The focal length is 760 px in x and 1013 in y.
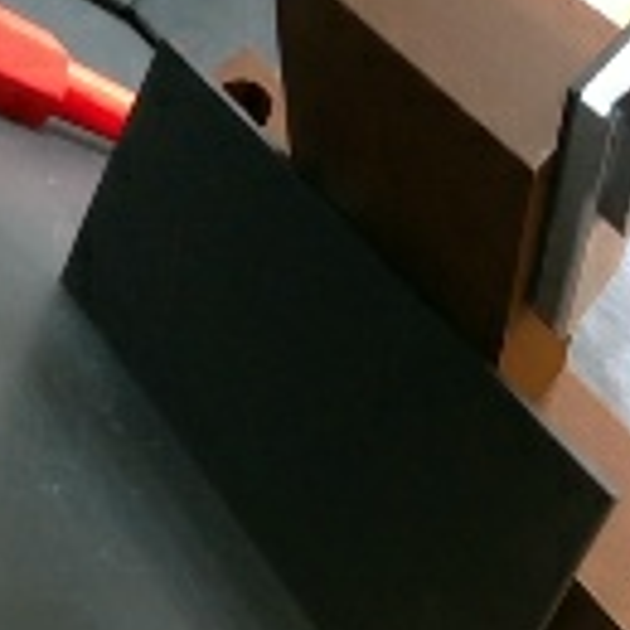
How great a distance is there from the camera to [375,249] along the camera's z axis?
14.6 centimetres

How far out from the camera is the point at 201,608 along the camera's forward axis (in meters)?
0.13

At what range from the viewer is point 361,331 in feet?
0.46

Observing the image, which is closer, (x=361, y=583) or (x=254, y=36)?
(x=361, y=583)

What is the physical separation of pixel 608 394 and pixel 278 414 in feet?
0.85

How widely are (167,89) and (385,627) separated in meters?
0.10

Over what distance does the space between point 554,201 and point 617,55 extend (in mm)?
20

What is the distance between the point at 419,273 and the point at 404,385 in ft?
0.05

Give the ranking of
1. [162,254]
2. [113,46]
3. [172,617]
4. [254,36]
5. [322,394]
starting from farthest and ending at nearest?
1. [254,36]
2. [113,46]
3. [162,254]
4. [322,394]
5. [172,617]

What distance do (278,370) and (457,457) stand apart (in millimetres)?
39

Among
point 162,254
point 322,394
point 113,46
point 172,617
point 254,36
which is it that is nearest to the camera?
point 172,617

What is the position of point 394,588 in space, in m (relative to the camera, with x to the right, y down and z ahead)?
(0.014, 0.037, 0.135)

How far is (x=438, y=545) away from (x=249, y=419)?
1.70 inches

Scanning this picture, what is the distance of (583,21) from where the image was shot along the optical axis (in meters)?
0.12

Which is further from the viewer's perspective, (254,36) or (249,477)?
(254,36)

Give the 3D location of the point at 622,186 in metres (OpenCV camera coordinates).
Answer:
(0.044, -0.014, 0.104)

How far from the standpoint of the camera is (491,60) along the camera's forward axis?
0.12 m

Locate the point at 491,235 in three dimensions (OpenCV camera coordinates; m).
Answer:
(0.029, -0.010, 0.123)

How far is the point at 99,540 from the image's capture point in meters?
0.12

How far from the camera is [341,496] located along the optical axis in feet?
0.46

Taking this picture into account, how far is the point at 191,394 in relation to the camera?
6.33 inches

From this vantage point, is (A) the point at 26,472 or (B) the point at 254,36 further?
(B) the point at 254,36

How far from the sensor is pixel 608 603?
0.481 feet
